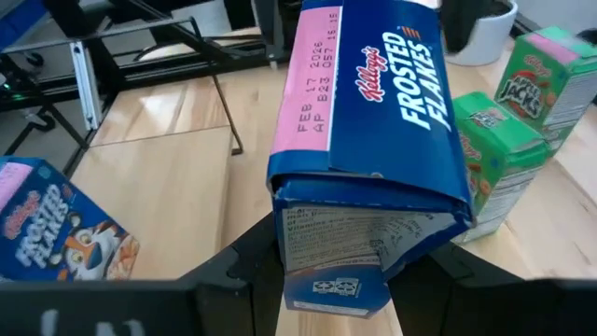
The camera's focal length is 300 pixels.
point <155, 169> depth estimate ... 0.365 metres
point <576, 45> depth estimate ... 0.272 metres
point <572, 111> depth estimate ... 0.292 metres
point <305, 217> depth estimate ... 0.063 metres
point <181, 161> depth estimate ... 0.368 metres
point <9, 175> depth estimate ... 0.187 metres
